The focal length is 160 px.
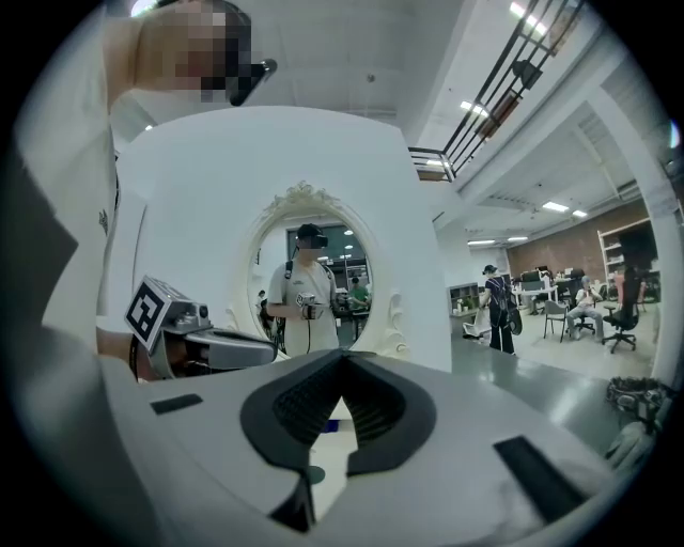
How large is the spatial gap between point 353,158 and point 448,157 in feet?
10.76

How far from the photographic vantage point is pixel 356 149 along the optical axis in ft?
2.07

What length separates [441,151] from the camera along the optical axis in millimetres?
2548

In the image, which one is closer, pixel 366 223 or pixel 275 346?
pixel 275 346

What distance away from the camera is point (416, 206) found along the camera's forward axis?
60.9 centimetres

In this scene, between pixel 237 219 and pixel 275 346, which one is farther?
pixel 237 219

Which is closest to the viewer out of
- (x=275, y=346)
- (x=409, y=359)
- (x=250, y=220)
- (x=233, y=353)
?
(x=233, y=353)

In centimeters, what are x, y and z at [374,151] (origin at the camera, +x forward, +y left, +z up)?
(64.0, -15.0, 55.0)

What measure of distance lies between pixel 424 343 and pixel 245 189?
3.122ft

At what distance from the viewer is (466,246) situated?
3.62 metres

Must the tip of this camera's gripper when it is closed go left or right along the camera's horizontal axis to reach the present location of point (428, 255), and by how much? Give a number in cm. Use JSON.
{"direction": "right", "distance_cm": 33.7}

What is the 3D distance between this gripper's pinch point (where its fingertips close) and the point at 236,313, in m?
0.56

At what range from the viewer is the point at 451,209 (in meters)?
2.59

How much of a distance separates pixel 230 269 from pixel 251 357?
51.6 centimetres

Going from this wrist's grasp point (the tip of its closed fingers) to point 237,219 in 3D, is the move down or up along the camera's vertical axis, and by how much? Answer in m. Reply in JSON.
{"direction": "up", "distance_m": 0.258}

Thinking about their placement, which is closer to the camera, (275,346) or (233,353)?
(233,353)

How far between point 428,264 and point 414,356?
0.34 metres

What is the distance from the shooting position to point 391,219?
0.58 meters

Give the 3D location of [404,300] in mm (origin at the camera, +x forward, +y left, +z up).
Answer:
(524, -213, -106)

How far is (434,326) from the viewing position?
1.743 feet

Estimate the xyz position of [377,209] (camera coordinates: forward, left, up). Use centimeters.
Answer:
(57.5, -13.3, 22.5)

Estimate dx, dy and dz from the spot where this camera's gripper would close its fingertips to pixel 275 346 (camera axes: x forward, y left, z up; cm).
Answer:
(7.4, 7.6, -4.2)

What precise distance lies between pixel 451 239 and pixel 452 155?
201.4cm

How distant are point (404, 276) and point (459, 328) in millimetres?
3537

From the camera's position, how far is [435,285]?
1.836ft

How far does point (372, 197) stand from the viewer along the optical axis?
58.3 centimetres

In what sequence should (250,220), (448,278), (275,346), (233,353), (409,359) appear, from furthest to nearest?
(448,278) > (250,220) > (409,359) > (275,346) > (233,353)
